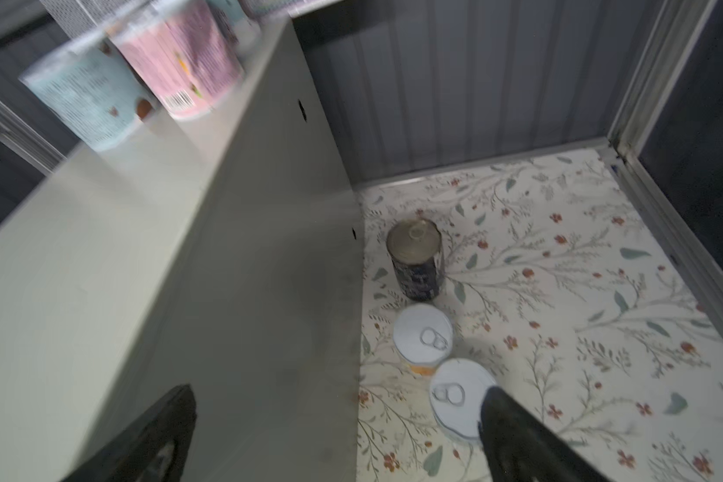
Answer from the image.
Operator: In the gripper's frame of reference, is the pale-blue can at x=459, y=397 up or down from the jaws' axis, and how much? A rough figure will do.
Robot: 20 cm down
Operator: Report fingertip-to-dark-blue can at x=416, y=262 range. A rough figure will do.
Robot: 31 cm
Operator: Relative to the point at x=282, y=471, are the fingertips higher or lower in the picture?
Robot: higher
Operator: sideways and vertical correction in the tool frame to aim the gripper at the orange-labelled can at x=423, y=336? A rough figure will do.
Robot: 11 cm to the right; 18 cm down
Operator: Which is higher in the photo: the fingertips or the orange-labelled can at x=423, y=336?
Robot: the orange-labelled can at x=423, y=336
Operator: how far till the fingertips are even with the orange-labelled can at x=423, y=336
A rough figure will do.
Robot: 21 cm
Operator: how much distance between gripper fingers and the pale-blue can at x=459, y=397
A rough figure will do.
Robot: 29 cm
